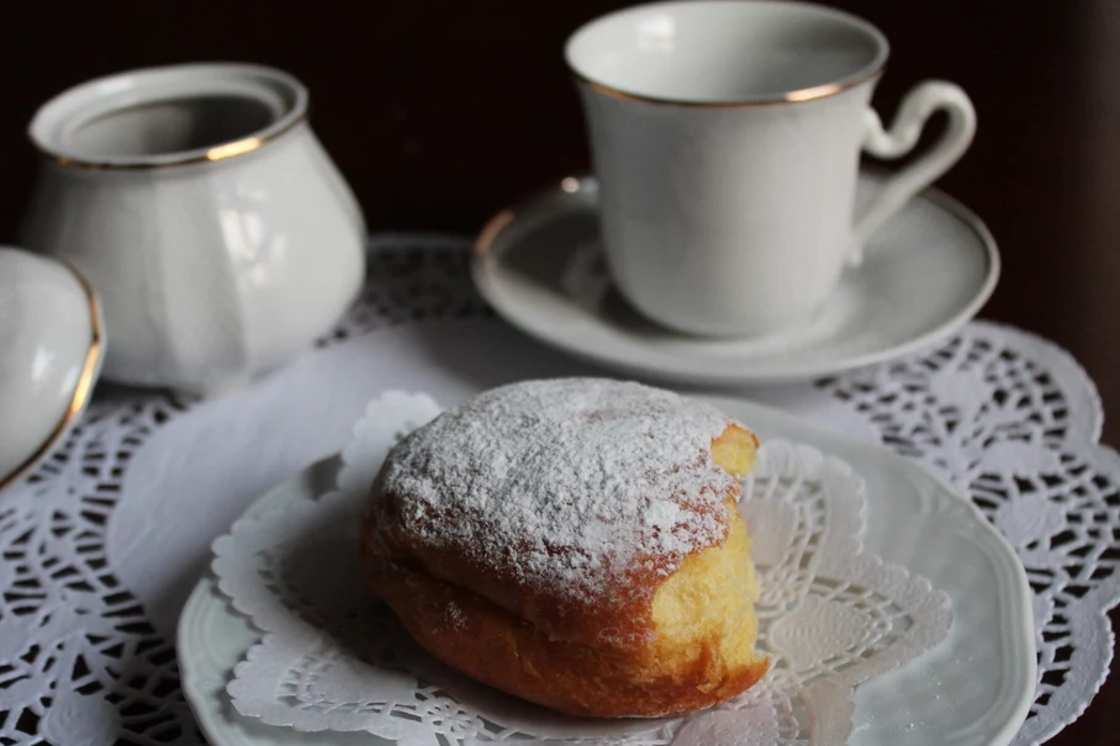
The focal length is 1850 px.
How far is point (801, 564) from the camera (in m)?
0.416
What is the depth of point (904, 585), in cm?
40.0
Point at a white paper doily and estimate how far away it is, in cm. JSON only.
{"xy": [526, 741], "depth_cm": 37.8}
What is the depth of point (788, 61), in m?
0.530
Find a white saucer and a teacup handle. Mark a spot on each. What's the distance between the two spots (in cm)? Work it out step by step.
White saucer: at (836, 338), depth ~ 51.1 cm
Teacup handle: at (905, 144), depth ~ 51.9 cm
Gap in the image plane ~ 5.9 cm
Depth gap = 51.9 - 51.1 = 0.8 cm
Distance = sqrt(gap in the image plane**2 + depth gap**2) = sqrt(5.9**2 + 0.8**2) = 6.0 cm
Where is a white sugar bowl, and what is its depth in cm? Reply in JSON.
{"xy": [196, 218], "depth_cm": 48.9}
